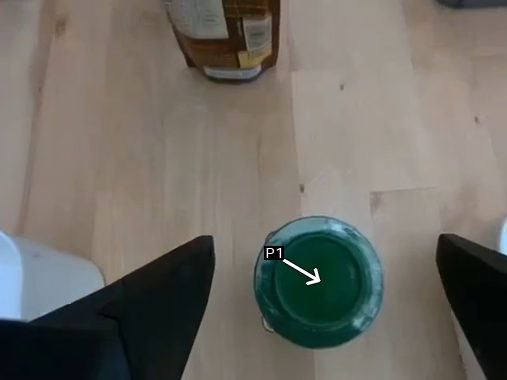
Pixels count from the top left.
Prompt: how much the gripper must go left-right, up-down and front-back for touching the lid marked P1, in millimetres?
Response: 2 mm to the left; 13 mm down; 2 mm forward.

